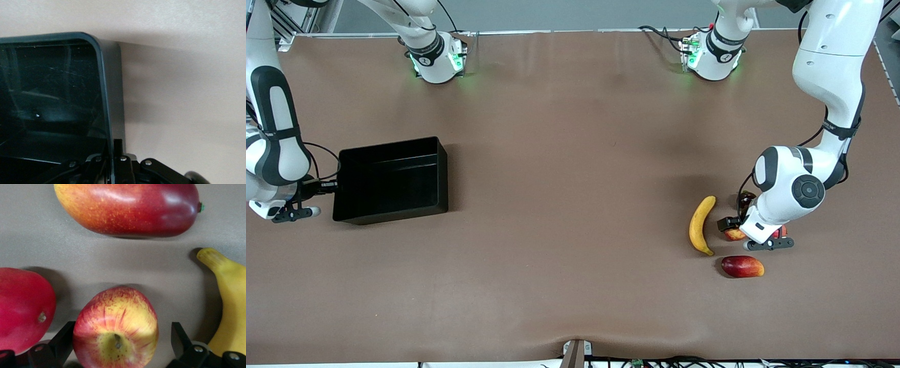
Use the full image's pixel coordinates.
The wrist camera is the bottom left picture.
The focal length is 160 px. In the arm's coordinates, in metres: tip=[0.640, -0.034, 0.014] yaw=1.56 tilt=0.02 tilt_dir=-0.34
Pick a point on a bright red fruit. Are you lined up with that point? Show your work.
Bright red fruit: pixel (22, 310)
Going straight down, the gripper lands at: (124, 331)
Offset right in the image ≈ -0.074 m
Offset up in the image ≈ 0.037 m
Image right, in the arm's axes = (cos(yaw), sin(yaw)) = (cos(1.56), sin(1.56)) = (0.011, 1.000)
Image up, in the arm's axes = (-sin(yaw), cos(yaw)) = (-1.000, 0.011)
Move = offset right × image right + offset up × image up = -0.074 × (0.011, 1.000) + 0.037 × (-1.000, 0.011) = (-0.038, -0.074) m
Goal = tip + move = (0.640, -0.034) + (-0.038, -0.074) = (0.602, -0.108) m
Length of the move = √((-0.038)² + (-0.074)²) = 0.083 m
Lined up (within 0.02 m)? 0.083 ≥ 0.02, so no
